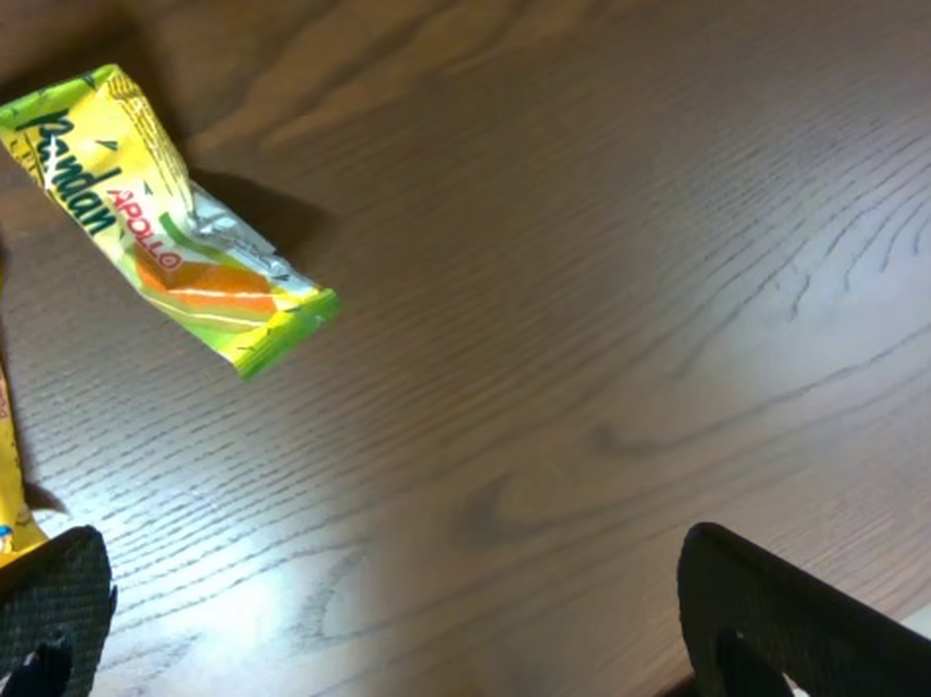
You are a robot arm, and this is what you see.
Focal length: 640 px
Is the target, the packet at (79, 130), left or right of where the fingers are? Reply in plain English.
Easy: left.
How far is it, along the gripper's heading, from the fingertips to the packet at (79, 130)? Reply in plain English.
It's 0.131 metres.
